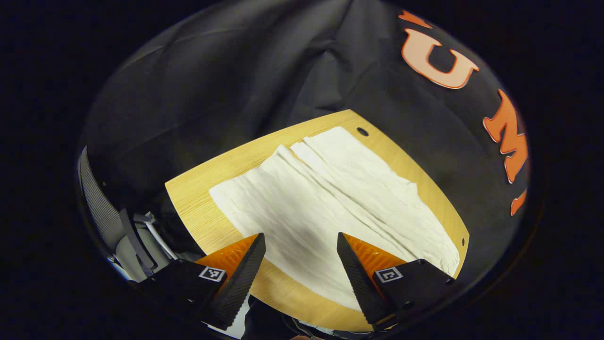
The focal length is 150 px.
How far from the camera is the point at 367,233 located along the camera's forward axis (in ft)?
0.842

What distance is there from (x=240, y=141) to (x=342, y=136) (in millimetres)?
454

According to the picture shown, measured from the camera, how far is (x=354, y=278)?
0.076m

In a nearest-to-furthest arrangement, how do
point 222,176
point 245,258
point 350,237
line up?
point 245,258 < point 350,237 < point 222,176

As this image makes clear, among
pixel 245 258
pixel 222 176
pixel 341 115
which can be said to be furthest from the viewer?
pixel 341 115

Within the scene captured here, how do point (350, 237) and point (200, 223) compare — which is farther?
point (200, 223)

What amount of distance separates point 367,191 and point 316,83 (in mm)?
508

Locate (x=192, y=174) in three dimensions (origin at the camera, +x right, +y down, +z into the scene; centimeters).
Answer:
(-21.1, 0.2, 23.9)

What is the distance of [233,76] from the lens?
0.365m

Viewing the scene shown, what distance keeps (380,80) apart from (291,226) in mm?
666

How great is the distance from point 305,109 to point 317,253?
598mm

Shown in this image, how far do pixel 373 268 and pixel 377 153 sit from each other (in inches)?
17.11

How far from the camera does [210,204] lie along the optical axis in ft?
0.715

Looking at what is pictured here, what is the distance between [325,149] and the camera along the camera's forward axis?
371 mm

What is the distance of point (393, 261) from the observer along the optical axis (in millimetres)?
74

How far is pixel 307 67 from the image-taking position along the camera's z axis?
1.518ft

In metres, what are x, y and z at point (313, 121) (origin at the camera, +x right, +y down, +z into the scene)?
(0.037, -0.185, 0.448)

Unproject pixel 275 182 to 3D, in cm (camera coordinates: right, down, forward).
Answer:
(-4.8, 1.9, 27.8)

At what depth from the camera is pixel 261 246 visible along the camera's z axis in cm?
12.6

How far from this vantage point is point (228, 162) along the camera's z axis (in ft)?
0.915

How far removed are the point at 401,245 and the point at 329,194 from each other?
0.726ft

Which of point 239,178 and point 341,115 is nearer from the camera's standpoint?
point 239,178

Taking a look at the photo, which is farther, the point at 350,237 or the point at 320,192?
the point at 320,192
